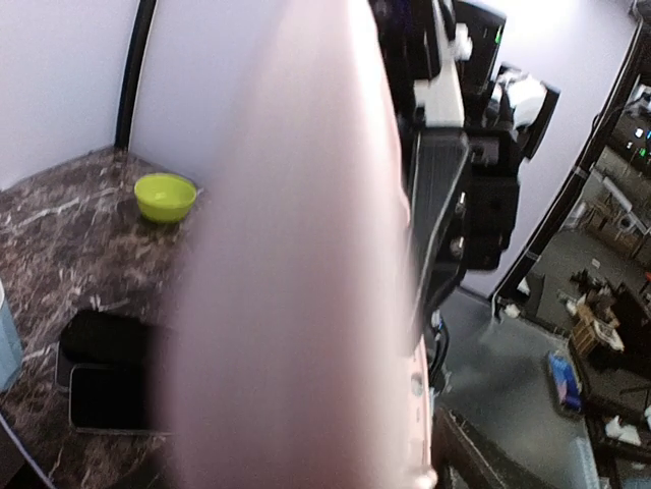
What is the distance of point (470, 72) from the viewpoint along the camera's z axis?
17.3 cm

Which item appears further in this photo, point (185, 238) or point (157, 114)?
point (157, 114)

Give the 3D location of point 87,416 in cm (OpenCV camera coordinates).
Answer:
(-22.4, 16.6, 26.3)

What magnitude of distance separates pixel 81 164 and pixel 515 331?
1.02 metres

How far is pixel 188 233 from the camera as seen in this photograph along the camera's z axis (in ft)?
1.90

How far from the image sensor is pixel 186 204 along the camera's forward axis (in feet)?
1.84

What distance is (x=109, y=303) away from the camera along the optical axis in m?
0.40

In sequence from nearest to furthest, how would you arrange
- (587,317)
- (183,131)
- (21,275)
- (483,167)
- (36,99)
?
(483,167)
(21,275)
(36,99)
(183,131)
(587,317)

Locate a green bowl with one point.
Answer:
[166, 196]

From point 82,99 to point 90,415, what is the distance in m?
0.69

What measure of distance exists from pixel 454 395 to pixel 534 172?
44.8 centimetres

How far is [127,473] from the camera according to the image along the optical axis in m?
0.25

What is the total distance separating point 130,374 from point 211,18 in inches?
28.10

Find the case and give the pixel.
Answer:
[295, 285]

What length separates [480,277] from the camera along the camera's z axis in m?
0.73

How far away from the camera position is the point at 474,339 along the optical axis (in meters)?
0.60

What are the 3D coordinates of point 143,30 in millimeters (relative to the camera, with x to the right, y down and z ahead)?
(-421, -525, 667)

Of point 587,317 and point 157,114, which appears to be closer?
point 157,114

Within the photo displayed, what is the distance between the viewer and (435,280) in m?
0.13
